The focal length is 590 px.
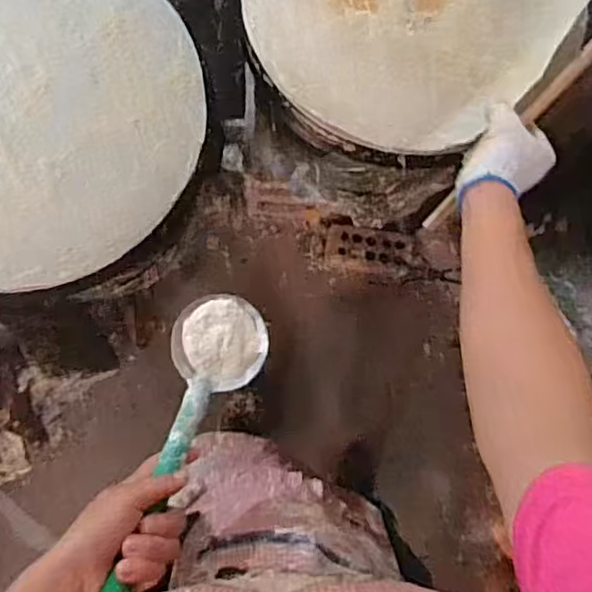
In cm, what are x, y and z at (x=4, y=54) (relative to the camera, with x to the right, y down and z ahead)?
(-28.4, -23.4, 52.7)

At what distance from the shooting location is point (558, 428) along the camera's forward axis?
42.8cm

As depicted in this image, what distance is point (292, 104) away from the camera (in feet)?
1.951

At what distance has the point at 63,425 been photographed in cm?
123.7

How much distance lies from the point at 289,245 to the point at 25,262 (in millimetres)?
826

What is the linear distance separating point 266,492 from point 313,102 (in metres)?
0.397

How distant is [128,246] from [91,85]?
0.539ft

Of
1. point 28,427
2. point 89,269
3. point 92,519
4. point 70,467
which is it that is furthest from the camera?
point 70,467

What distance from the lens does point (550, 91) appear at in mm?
572

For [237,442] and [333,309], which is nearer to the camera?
[237,442]

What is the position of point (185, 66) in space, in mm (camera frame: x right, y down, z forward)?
(-113, -235, 567)

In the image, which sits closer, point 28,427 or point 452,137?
point 452,137

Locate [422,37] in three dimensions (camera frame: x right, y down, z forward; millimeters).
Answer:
(135, -277, 603)

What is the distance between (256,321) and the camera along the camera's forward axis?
1.911 ft

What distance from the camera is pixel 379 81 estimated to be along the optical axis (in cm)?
59.3

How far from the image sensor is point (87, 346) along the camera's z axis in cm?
121.8

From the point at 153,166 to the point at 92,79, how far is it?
0.347ft

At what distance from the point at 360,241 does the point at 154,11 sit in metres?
0.785

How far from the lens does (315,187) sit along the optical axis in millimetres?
874

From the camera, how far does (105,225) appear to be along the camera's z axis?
0.554m

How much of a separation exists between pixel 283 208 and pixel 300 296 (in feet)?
0.646

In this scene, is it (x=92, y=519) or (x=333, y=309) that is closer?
(x=92, y=519)

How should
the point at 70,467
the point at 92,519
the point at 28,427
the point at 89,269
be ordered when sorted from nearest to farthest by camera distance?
the point at 92,519
the point at 89,269
the point at 28,427
the point at 70,467
